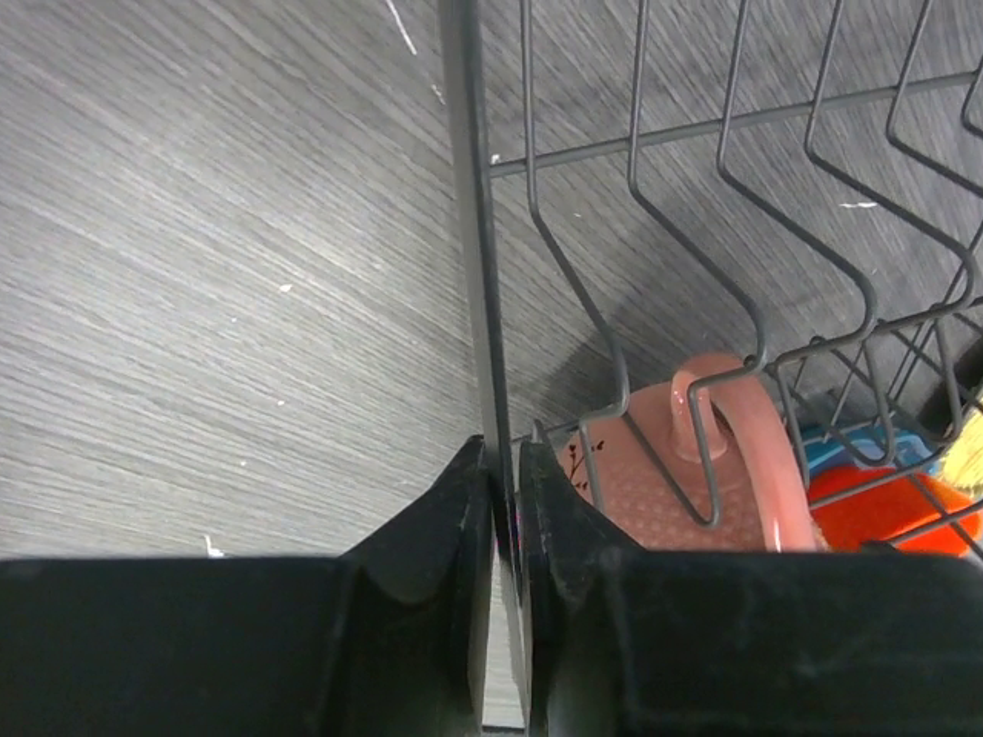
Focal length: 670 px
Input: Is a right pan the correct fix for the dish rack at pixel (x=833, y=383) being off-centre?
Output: yes
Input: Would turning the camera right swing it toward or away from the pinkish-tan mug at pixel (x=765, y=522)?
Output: toward
